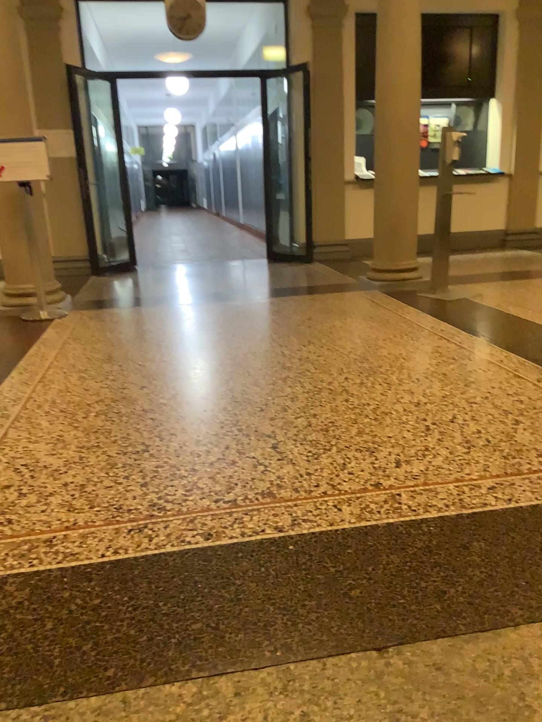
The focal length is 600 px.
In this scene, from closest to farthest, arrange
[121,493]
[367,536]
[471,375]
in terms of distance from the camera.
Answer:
[367,536] < [121,493] < [471,375]

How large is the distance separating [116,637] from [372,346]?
2.54 metres

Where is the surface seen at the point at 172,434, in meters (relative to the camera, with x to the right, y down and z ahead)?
(-0.40, 0.33, 2.42)

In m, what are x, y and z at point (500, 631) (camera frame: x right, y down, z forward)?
(0.49, 0.60, 1.29)

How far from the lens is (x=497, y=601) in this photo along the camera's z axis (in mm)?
1375

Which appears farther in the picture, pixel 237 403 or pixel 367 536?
pixel 237 403

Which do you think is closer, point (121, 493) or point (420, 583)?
point (420, 583)

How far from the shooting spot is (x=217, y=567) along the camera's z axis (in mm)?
1545

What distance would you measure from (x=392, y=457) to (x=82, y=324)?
10.0 ft

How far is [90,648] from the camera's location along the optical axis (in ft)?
4.25

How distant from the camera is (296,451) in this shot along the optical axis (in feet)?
7.29

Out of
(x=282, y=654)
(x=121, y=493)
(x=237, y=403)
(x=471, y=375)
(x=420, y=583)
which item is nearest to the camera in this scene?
(x=282, y=654)

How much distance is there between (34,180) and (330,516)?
386 centimetres

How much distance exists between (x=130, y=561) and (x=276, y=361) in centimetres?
190

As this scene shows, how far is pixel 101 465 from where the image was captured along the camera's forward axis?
7.10 feet

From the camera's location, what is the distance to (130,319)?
460cm

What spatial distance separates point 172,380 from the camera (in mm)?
3115

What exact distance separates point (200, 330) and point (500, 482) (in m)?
2.61

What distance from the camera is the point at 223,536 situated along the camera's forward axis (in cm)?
169

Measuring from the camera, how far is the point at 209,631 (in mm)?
1325

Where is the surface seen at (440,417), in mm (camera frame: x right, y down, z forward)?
(705, 266, 2477)

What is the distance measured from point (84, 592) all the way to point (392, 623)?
2.44ft

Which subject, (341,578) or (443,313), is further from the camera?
(443,313)
